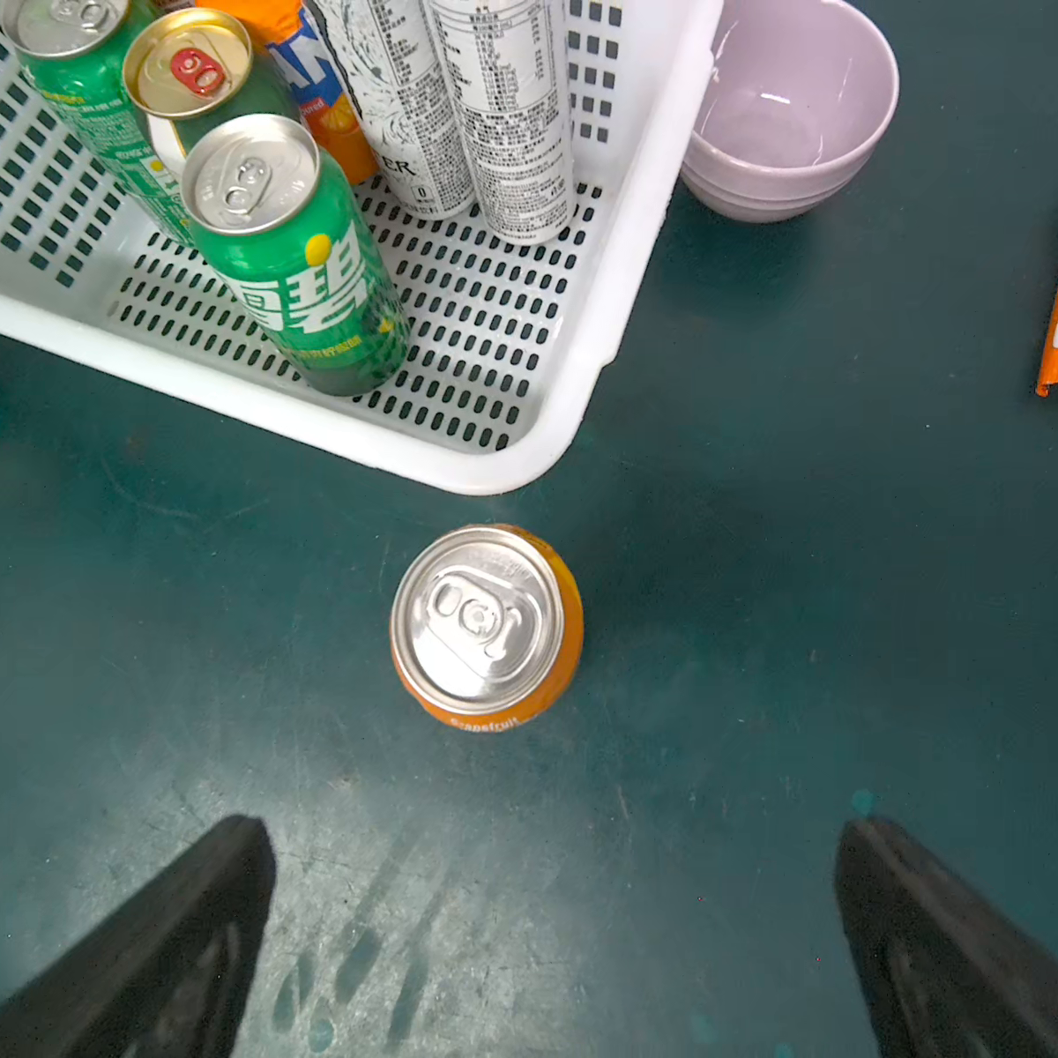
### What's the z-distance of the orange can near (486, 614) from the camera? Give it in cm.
About 19 cm from the camera.

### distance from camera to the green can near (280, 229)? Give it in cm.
The green can near (280, 229) sits about 23 cm away.

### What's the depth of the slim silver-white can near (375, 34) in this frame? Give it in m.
The camera is 0.25 m from the slim silver-white can near (375, 34).

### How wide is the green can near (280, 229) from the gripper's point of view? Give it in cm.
Something like 6 cm.

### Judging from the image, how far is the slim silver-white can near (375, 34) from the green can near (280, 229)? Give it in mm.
Just about 94 mm.

